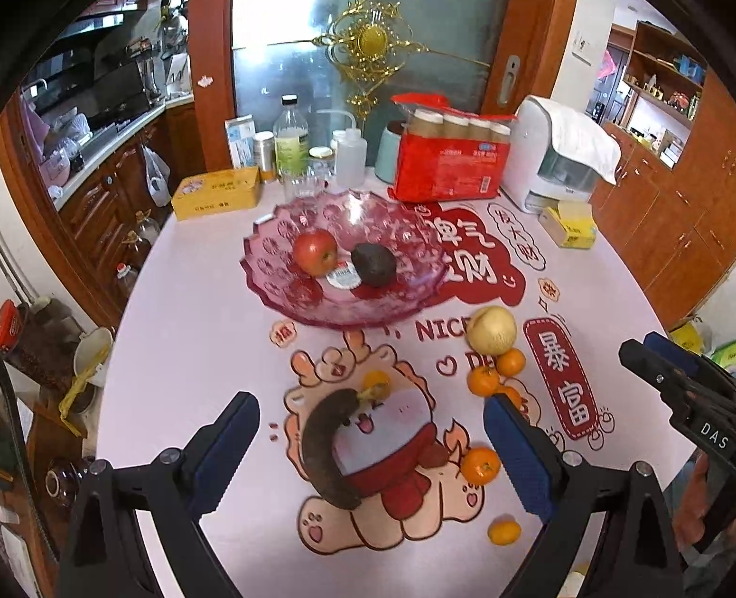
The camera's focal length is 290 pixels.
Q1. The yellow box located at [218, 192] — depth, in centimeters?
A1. 48.5 cm

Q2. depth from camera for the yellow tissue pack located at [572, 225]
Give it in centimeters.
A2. 54.7 cm

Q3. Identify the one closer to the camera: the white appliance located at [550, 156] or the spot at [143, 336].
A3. The spot at [143, 336]

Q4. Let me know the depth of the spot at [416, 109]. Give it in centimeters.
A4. 44.9 cm

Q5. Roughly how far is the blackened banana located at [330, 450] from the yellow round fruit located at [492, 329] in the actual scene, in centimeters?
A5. 22.8 cm

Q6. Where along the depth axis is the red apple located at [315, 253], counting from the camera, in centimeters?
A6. 38.7 cm

